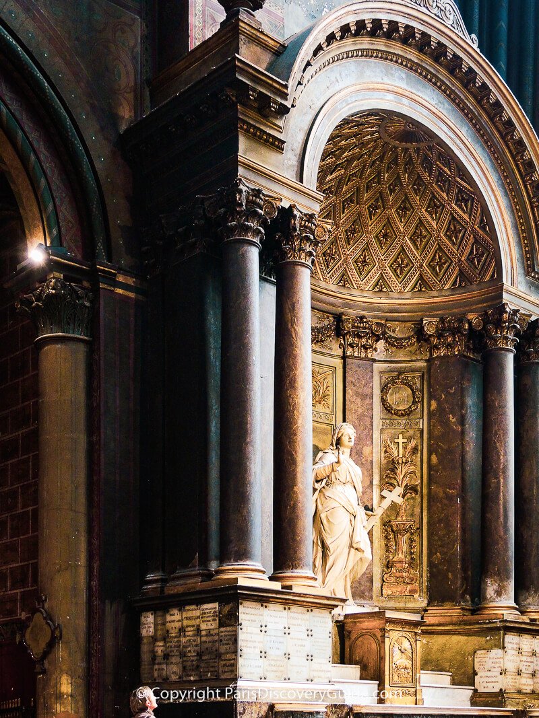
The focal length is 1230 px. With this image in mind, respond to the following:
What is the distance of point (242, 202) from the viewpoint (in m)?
12.5

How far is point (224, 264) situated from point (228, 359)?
100 cm

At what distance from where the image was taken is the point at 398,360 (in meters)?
17.2

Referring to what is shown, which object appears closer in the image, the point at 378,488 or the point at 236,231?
the point at 236,231

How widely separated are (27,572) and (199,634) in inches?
97.4

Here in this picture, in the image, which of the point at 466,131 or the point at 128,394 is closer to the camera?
the point at 128,394

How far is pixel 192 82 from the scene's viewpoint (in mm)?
13062

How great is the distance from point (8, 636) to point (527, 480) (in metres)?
7.08

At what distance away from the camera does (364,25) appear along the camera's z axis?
14.3 meters

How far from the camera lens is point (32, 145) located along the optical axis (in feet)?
42.0

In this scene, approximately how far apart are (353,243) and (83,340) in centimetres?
536

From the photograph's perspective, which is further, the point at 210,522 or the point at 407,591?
the point at 407,591

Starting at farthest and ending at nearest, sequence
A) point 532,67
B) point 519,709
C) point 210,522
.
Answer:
point 532,67
point 519,709
point 210,522

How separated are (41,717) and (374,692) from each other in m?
3.60

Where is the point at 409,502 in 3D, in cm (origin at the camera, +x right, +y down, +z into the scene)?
(191, 195, 1675)

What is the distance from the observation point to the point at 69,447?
41.5 ft

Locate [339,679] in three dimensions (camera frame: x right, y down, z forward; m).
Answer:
(0.75, 3.41, 13.09)

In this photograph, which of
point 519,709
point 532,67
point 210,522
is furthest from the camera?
point 532,67

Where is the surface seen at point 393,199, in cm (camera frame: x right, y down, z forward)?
(170, -219, 1692)

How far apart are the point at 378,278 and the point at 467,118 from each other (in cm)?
261

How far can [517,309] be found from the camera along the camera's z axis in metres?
16.3

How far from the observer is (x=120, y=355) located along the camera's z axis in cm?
1312

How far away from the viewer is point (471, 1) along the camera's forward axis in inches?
751
